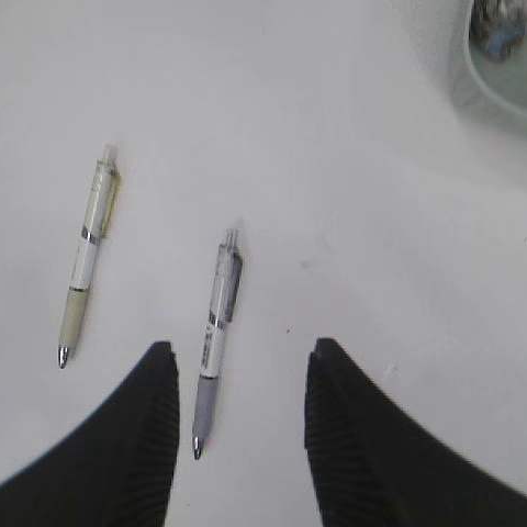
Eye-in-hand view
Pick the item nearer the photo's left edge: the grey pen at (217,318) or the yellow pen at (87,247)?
the yellow pen
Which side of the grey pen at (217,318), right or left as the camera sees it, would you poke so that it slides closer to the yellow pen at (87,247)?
right
